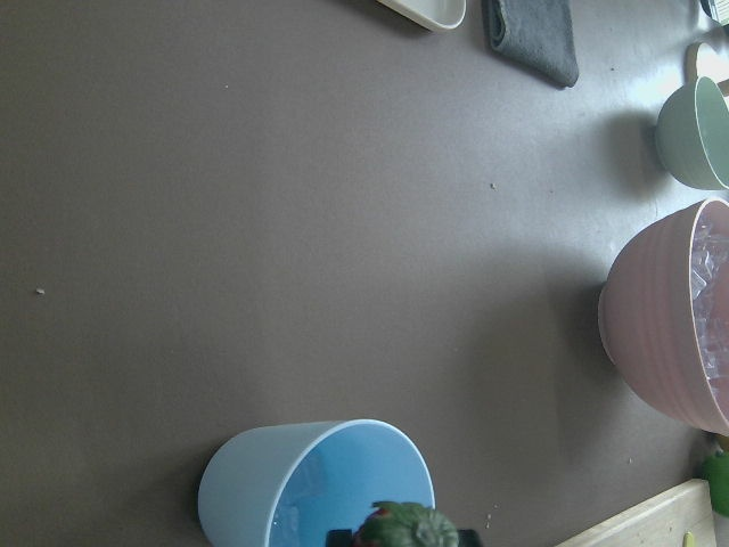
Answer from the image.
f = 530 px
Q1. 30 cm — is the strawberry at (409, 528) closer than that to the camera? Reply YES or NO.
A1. YES

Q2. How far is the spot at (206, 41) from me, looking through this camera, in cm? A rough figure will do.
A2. I'd say 27 cm.

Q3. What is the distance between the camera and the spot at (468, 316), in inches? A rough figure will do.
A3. Roughly 15 in.

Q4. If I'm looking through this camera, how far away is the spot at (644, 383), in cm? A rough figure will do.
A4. That's 42 cm.

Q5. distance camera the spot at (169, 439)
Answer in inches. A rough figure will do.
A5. Roughly 9 in from the viewpoint.

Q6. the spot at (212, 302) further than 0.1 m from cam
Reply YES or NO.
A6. YES

